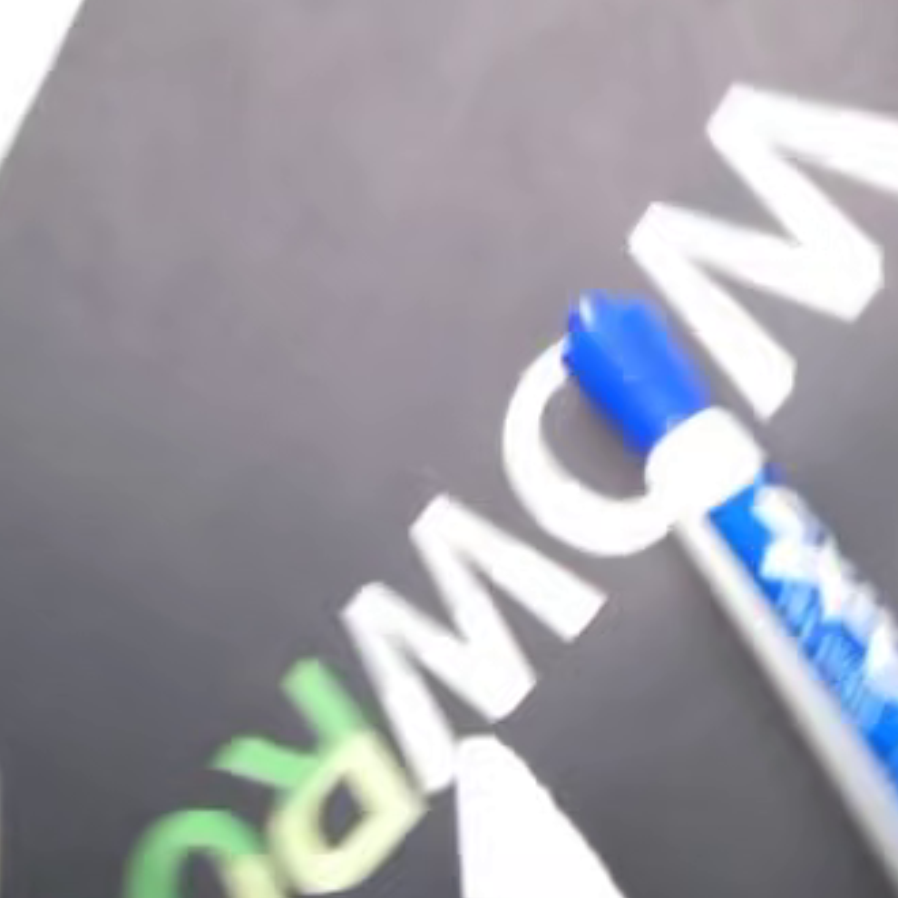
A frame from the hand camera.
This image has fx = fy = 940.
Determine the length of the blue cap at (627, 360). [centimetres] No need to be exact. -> 3 centimetres
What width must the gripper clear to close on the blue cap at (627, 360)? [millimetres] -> 18 millimetres
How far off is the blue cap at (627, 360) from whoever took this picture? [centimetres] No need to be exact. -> 16 centimetres
